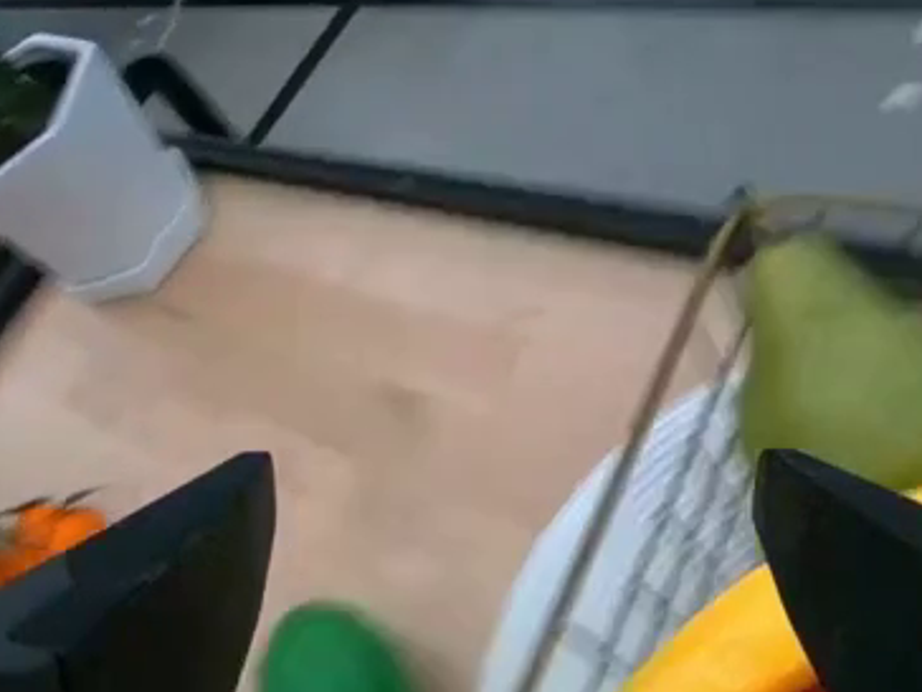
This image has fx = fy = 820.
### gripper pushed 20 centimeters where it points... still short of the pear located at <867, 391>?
no

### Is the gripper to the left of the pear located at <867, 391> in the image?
yes

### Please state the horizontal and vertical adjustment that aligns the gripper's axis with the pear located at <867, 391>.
right 11.4 centimeters / down 4.0 centimeters

